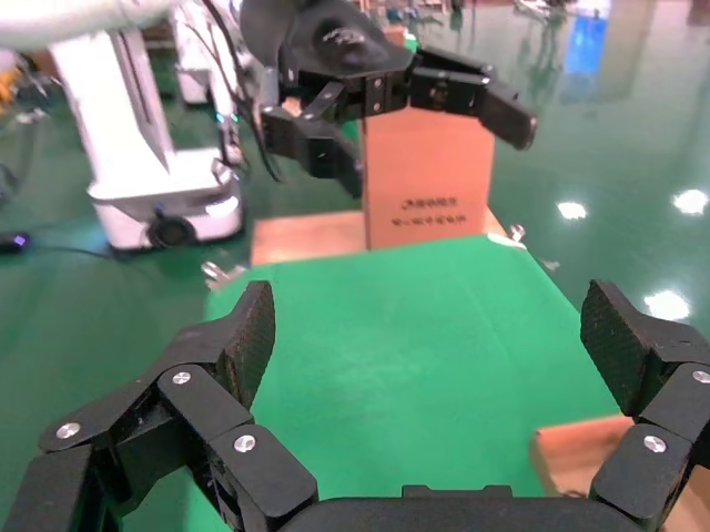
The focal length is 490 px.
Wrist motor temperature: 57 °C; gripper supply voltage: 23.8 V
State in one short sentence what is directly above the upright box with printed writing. A black robot gripper is above the upright box.
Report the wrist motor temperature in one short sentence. The wrist motor temperature is 57 °C.
What's the distance to the box at pixel (575, 448) from the camera position? I need it in metres. 0.57
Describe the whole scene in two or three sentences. A black two-fingered gripper is open above a table with a green covering, and a second black gripper reaches in from the top. An orange-brown box with dark printing stands at the far side of the table, and another is partly visible at the lower right. Behind them, a white robot base stands on a shiny green floor.
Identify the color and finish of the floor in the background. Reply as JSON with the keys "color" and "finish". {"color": "green", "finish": "shiny"}
